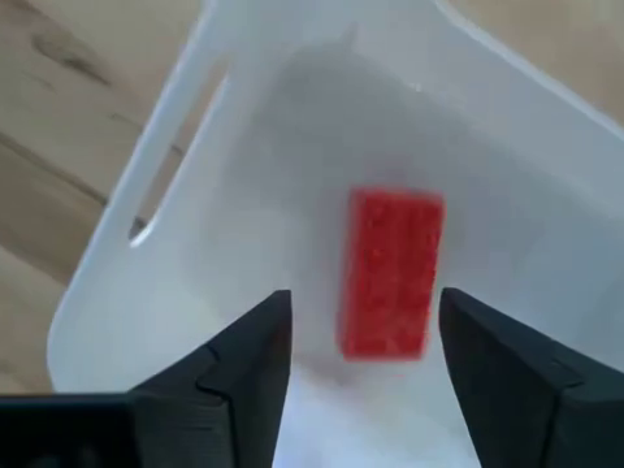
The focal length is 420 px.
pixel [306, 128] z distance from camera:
0.17 m
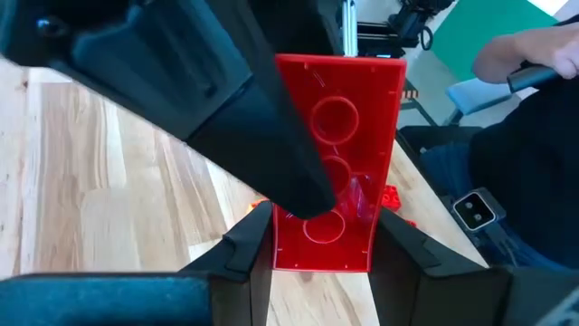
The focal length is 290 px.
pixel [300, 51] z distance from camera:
0.10 m
